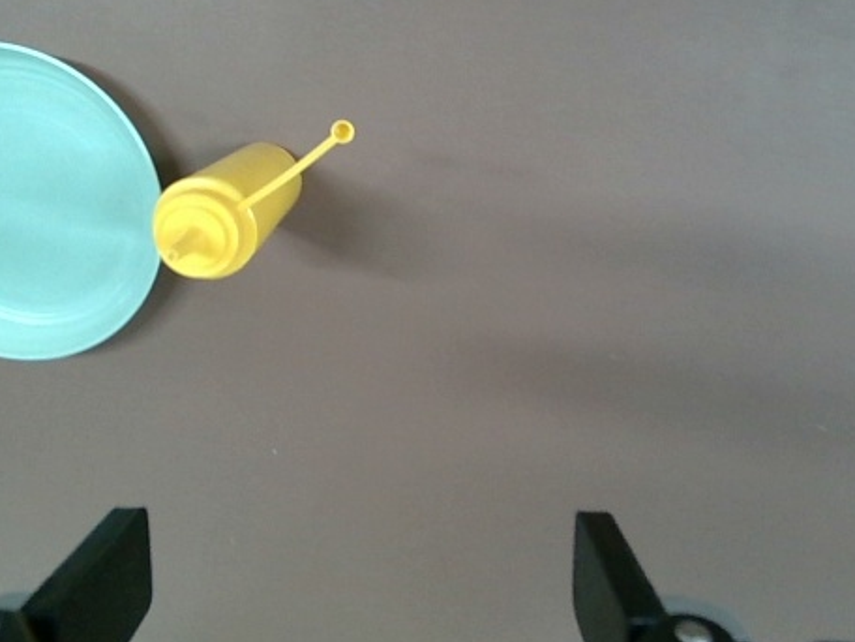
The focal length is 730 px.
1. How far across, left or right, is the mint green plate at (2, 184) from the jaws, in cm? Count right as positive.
-25.1
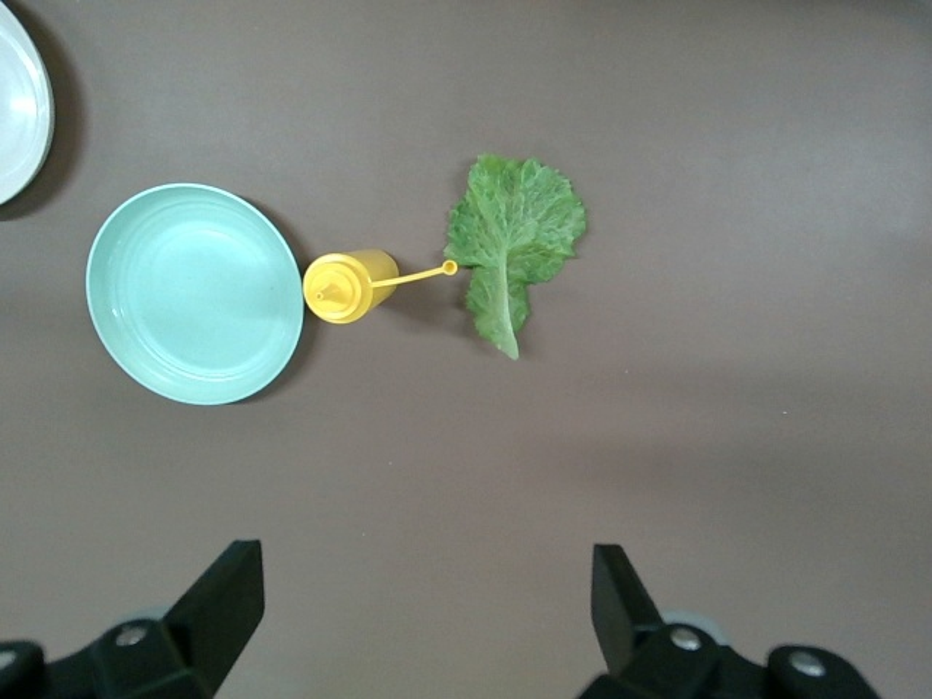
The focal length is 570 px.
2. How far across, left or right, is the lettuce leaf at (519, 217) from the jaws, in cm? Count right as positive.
5.7
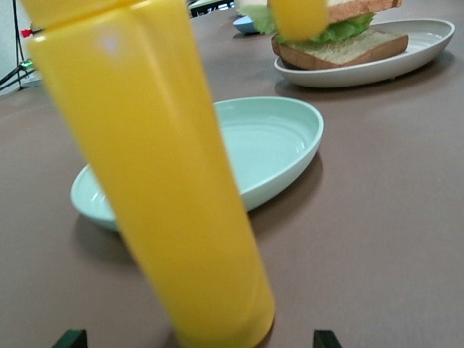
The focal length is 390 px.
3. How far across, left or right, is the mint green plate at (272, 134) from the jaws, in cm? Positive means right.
4.8
